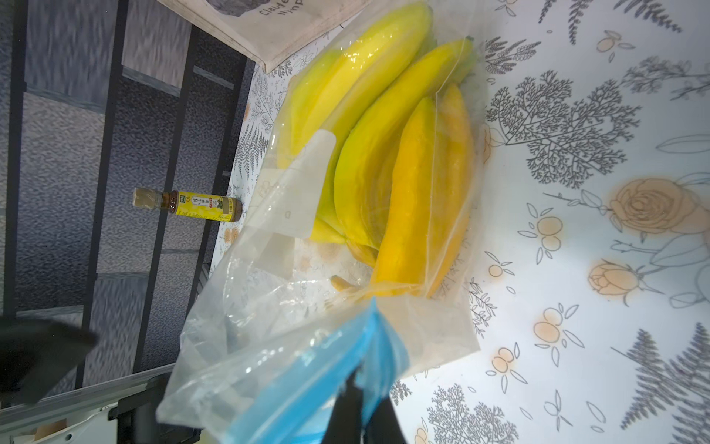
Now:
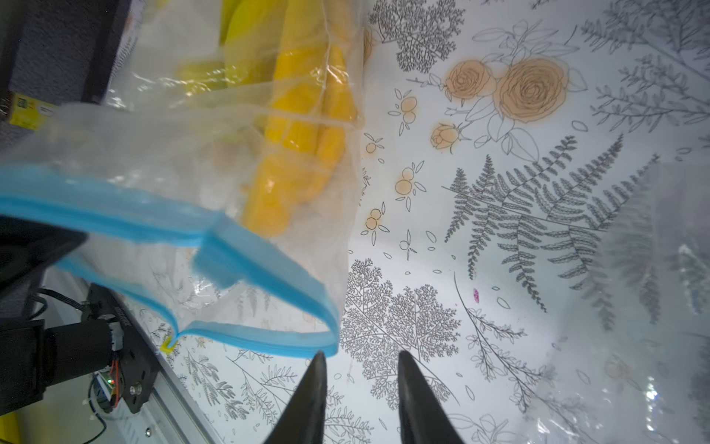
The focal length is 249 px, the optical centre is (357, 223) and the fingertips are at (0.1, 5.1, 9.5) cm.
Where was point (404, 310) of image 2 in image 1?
out of view
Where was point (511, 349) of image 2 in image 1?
out of view
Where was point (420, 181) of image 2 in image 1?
[574, 331]
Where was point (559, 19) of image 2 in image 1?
out of view
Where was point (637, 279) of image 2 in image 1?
out of view
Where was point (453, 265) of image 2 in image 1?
out of view
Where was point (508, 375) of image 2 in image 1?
out of view
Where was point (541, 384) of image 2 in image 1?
out of view
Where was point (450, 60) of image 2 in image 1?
[617, 175]
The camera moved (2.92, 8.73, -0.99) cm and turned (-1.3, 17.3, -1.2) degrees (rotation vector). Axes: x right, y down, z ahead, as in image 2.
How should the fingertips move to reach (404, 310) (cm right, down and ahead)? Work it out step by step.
In image 1: out of view, so can't triangulate
Depth by eye ~ 18.6 cm
Right of the camera ~ 3.5 cm
Down from the camera ~ 6.1 cm
From the fingertips = (right, down, depth) - fingertips = (3.5, 6.1, 18.6) - (0.1, 5.1, 9.5) = (3.4, 1.0, 9.1) cm
Between the fingers? no
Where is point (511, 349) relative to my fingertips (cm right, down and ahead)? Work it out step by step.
In image 1: out of view, so can't triangulate
Depth by eye ~ 15.7 cm
Right of the camera ~ 9.7 cm
Down from the camera ~ 7.4 cm
From the fingertips = (right, down, depth) - fingertips = (9.7, 7.4, 15.7) - (0.1, 5.1, 9.5) = (9.6, 2.3, 6.2) cm
Between the fingers? no
